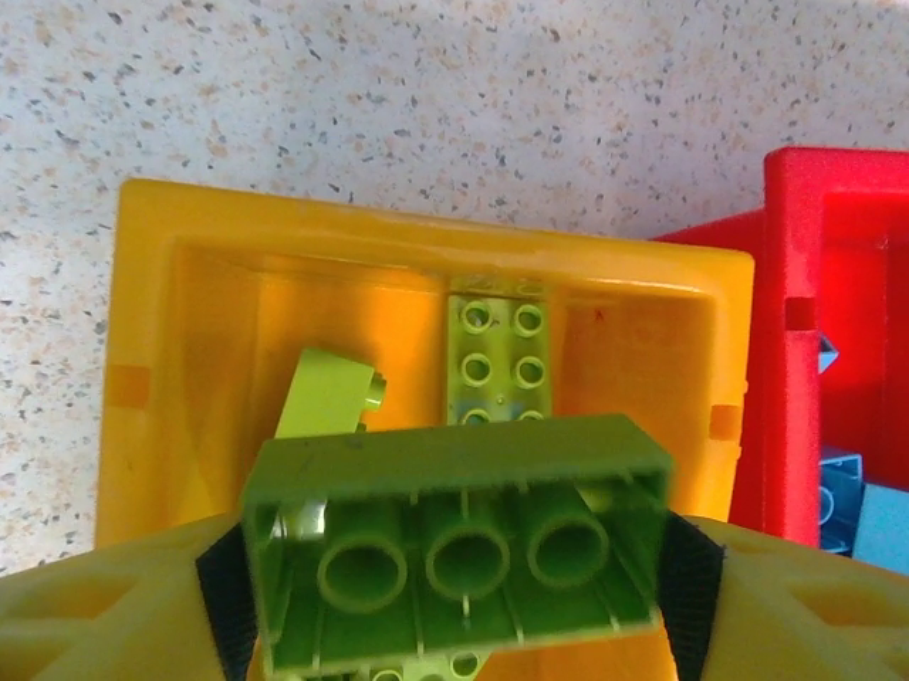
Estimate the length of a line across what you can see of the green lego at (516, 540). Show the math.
Actual size ≈ 6.2 cm
Opposite edges: (250, 567), (664, 526)
Size in pixels = √((664 - 250)² + (567 - 526)²) = 416 px
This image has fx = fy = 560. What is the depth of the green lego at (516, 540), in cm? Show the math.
Distance from the camera = focal length × actual size / size in pixels = 560 × 6.2 / 416 = 8.3 cm
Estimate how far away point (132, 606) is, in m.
0.061
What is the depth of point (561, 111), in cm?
18.4
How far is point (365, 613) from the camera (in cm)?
8.3
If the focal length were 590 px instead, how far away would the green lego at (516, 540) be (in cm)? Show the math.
Distance from the camera = focal length × actual size / size in pixels = 590 × 6.2 / 416 = 8.8 cm
